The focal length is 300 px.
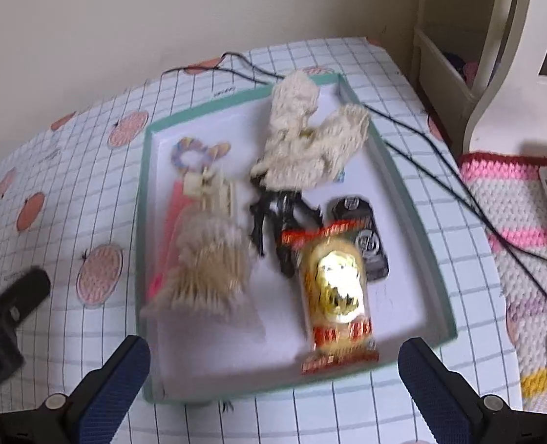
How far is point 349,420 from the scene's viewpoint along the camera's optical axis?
17.8cm

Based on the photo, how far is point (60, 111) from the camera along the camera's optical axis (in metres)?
0.461

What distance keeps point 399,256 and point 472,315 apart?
3.23 inches

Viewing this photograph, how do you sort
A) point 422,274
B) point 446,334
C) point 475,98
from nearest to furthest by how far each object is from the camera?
1. point 446,334
2. point 422,274
3. point 475,98

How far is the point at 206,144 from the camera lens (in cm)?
32.1

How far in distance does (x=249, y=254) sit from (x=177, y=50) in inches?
15.79

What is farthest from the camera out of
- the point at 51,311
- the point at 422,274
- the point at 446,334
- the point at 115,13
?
the point at 115,13

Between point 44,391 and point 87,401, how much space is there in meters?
0.286

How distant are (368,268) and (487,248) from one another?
0.128 meters

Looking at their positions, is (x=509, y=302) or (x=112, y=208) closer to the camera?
(x=509, y=302)

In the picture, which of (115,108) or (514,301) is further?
(115,108)

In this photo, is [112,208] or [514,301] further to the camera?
[112,208]

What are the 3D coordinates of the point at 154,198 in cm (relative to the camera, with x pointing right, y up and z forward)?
(-12.3, 2.6, 29.5)

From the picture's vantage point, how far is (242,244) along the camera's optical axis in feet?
0.698

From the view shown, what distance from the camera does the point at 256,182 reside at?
0.864 feet

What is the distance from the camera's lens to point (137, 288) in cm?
24.4

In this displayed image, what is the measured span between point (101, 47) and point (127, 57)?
0.053 metres

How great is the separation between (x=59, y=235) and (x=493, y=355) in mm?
477

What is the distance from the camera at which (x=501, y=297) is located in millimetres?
198

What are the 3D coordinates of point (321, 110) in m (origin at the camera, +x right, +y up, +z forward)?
(0.053, 0.126, 0.318)

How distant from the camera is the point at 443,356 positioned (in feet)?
0.614

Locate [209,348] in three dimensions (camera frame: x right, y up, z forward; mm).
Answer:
(-51, -99, 219)

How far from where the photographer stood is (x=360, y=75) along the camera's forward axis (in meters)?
0.350
